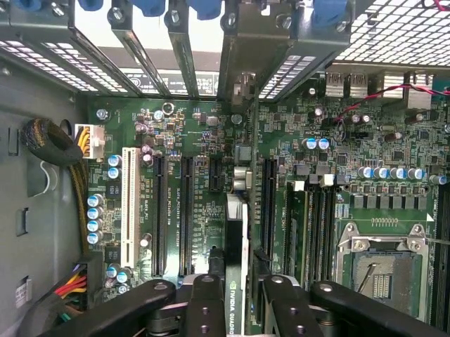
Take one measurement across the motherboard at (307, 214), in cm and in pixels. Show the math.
True size ~ 27.1 cm
Endpoints: (88, 214), (437, 214)
Size in the image = 437 - 88 = 349 px
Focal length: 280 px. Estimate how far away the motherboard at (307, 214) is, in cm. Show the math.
Distance = focal length * true size / size in the image = 280 * 27.1 / 349 = 21.7 cm
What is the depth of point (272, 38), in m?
0.10
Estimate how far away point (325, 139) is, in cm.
20.5
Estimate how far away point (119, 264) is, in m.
0.21
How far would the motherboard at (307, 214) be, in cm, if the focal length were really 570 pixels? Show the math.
Distance = focal length * true size / size in the image = 570 * 27.1 / 349 = 44.3 cm
